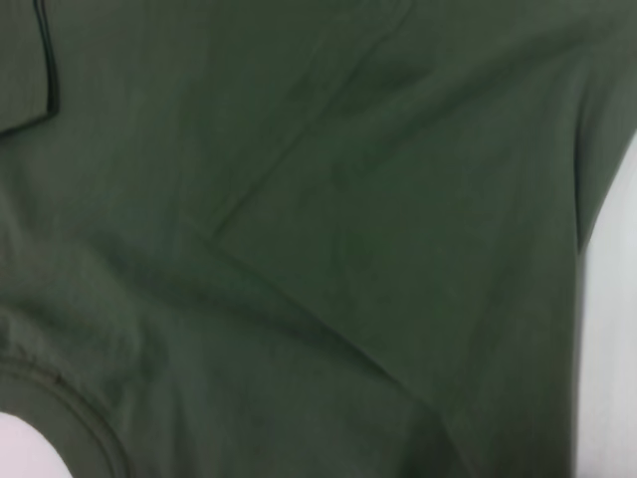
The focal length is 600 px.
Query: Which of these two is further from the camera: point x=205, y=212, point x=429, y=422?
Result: point x=205, y=212
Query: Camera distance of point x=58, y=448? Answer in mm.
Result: 291
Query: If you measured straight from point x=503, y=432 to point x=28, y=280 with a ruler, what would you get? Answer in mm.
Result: 247
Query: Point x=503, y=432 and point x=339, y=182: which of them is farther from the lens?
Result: point x=339, y=182
